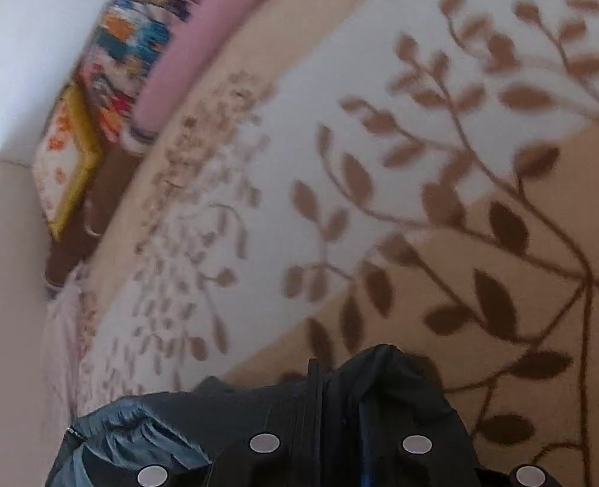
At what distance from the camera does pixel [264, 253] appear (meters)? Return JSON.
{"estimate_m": 0.251}
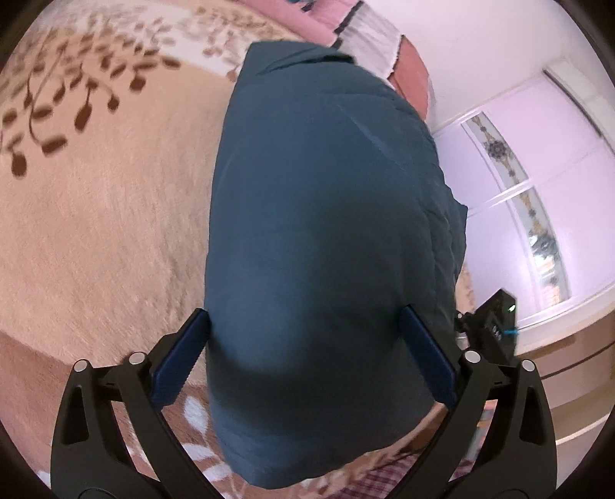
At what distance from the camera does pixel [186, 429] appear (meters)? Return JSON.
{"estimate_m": 0.099}
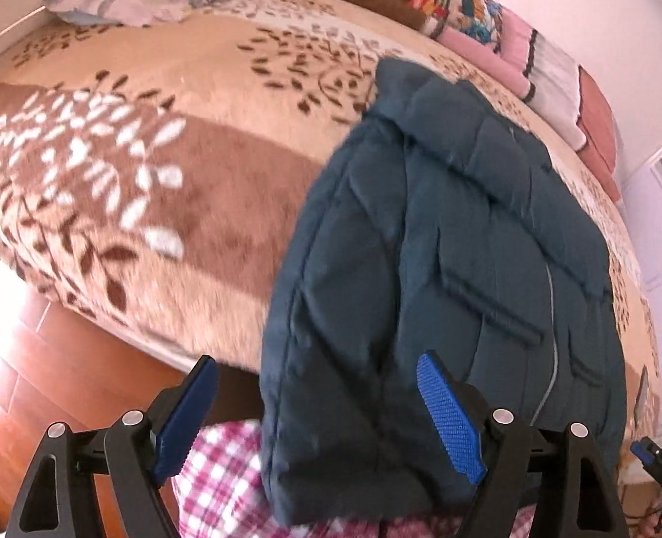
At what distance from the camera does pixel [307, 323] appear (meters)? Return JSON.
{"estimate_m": 0.157}
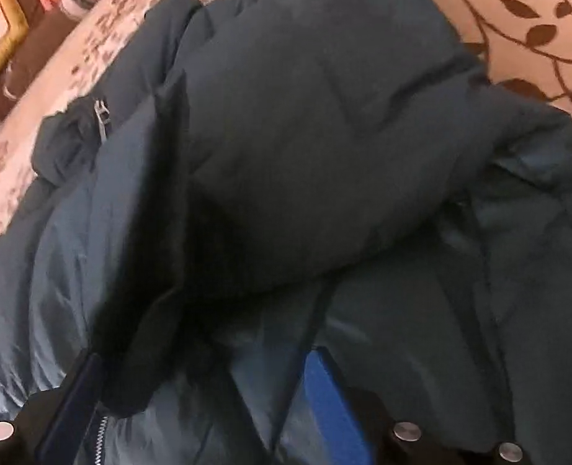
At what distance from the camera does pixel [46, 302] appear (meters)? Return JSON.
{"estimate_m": 0.203}
